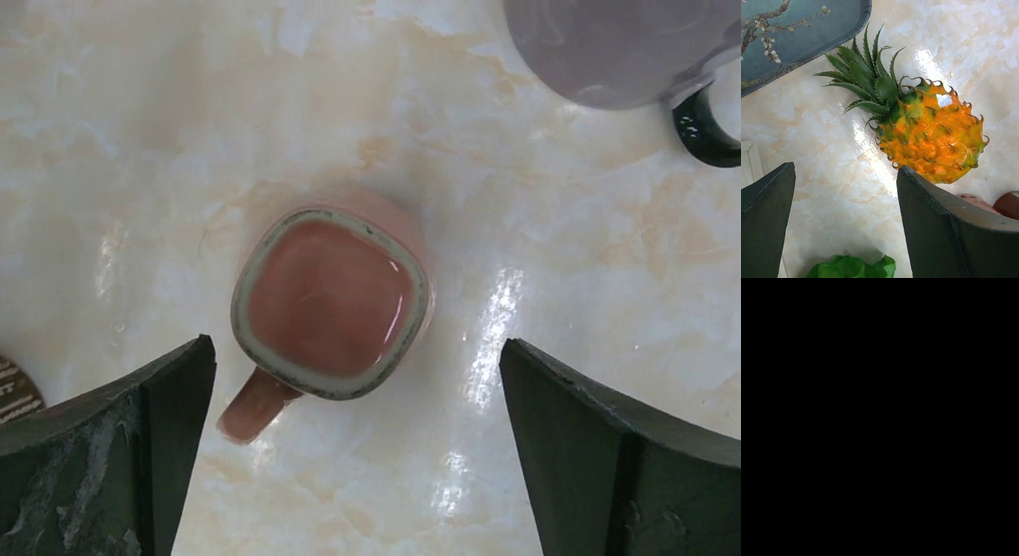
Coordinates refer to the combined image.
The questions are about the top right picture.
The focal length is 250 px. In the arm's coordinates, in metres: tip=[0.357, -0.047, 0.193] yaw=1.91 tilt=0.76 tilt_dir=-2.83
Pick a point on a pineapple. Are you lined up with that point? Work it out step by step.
Pineapple: pixel (924, 124)
Where the gripper would land, going straight down: (839, 139)
Gap right in the picture ~ 0.077 m
Gap up in the picture ~ 0.024 m
Picture right, in the arm's axes = (cos(yaw), sin(yaw)) = (cos(1.91), sin(1.91)) = (-0.333, 0.943)
Picture up, in the arm's axes = (-sin(yaw), cos(yaw)) = (-0.943, -0.333)
Move = gap right * picture right + gap up * picture up = 0.077 * (-0.333, 0.943) + 0.024 * (-0.943, -0.333) = (-0.048, 0.065) m
Target = tip + move = (0.357, -0.047) + (-0.048, 0.065) = (0.309, 0.018) m
Length of the move = sqrt((-0.048)**2 + 0.065**2) = 0.081 m
Lined up (within 0.02 m)? 0.081 >= 0.02, so no
